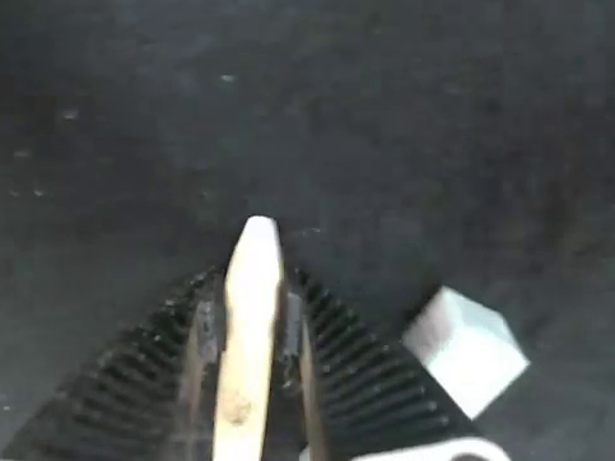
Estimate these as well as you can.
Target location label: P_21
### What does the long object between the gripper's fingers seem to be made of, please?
Wood, by the look of it

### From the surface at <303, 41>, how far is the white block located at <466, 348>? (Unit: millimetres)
65 millimeters

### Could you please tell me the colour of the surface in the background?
The surface in the background is black.

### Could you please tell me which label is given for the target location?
The target location label is P_21.

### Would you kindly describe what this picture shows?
A gripper with dark ribbed sides holds a pale, tapered stick above a dark surface, with a whitish block lying to the right.

